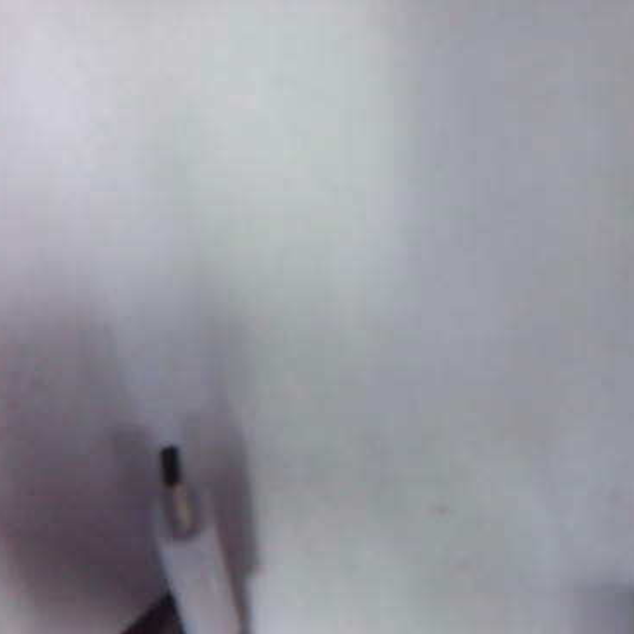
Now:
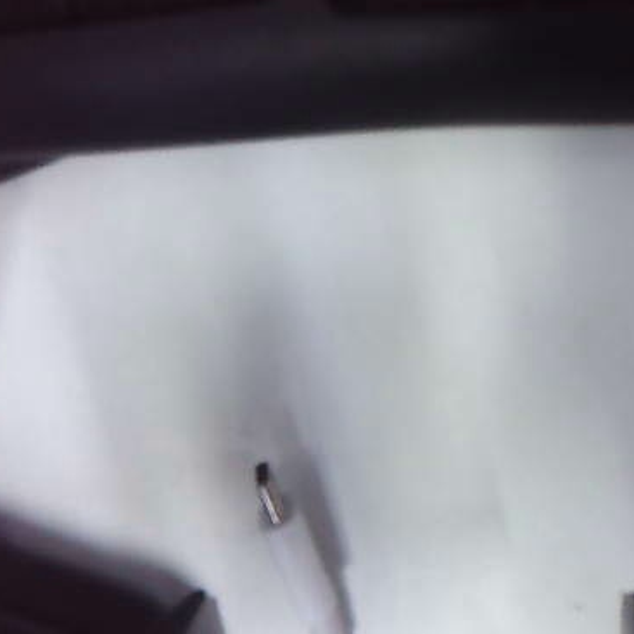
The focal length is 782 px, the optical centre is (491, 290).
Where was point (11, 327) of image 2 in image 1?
out of view
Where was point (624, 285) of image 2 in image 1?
[498, 119]
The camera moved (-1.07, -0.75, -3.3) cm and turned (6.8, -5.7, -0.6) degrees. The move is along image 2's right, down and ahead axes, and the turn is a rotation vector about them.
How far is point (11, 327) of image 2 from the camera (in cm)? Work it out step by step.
In image 1: out of view, so can't triangulate
Depth by eye ≈ 13.4 cm
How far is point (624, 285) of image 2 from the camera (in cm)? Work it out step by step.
In image 1: (498, 119)
Lens distortion: small
With the camera's turn undone = (498, 119) rotated by (-6.8, 5.7, 0.6) degrees = (577, 214)
Shift in y = 214 - 285 = -71 px
Pixels from centre = 214 - 290 = -76 px
Depth = (focal length × move down - pixels from centre × move ahead) / shift = (782 × (-0.75) - (-76) × (-3.3)) / (-71) = (-586.5 - 250.8) / (-71) = -837.3 / (-71) = 11.8 cm
